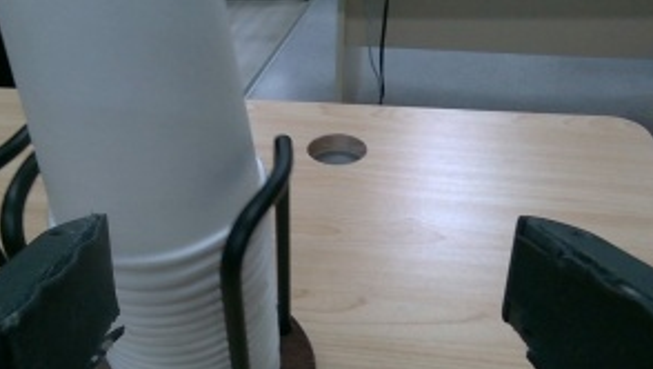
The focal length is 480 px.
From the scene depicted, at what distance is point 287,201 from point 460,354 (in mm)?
125

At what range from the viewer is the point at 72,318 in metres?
0.071

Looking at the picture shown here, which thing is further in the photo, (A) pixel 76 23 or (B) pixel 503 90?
(B) pixel 503 90

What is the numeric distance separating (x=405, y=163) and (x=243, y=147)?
26.4 centimetres

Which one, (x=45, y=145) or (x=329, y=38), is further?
(x=329, y=38)

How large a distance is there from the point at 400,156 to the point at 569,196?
123mm

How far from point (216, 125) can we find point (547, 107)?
2032 millimetres

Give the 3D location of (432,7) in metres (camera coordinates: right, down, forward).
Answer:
(0.295, -0.503, 1.454)

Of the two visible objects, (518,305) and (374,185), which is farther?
(374,185)

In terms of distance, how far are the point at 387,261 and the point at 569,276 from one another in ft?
0.740

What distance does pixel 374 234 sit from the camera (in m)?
0.325

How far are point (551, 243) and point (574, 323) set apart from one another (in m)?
0.014

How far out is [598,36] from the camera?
1.457 m

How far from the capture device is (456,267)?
300 mm

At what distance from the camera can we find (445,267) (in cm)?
30.0

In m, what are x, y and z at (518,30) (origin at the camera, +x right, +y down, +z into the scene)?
(0.539, -0.436, 1.468)

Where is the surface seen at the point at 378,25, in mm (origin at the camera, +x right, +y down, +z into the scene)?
(148, -465, 1475)

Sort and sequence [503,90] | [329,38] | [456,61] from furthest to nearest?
[329,38] > [456,61] > [503,90]

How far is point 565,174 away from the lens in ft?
1.258

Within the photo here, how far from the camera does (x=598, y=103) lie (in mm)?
1984

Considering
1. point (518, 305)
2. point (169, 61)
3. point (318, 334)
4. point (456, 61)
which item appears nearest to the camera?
point (518, 305)

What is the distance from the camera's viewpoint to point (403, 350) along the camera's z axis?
0.820ft

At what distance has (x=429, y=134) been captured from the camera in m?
0.435
